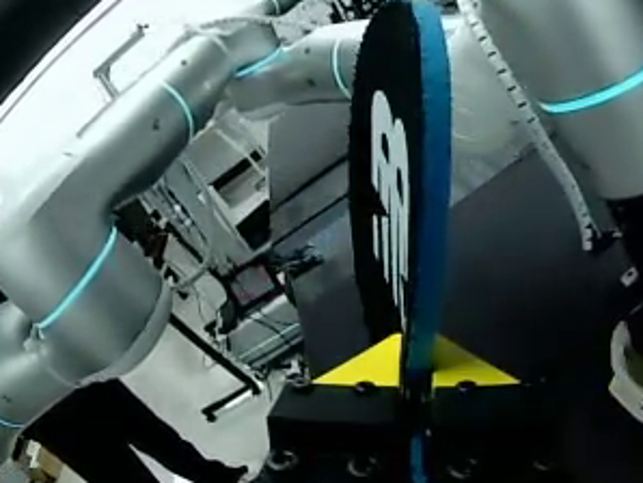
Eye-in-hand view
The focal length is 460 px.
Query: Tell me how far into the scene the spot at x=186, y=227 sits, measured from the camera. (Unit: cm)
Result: 212.8 centimeters from the camera.
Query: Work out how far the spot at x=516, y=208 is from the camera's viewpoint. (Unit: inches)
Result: Maybe 31.5 inches.
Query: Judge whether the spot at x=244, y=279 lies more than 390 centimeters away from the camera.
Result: No.
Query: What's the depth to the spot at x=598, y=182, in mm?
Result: About 245 millimeters.
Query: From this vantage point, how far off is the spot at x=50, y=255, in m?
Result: Close to 0.308 meters.
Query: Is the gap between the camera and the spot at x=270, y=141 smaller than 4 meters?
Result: Yes.
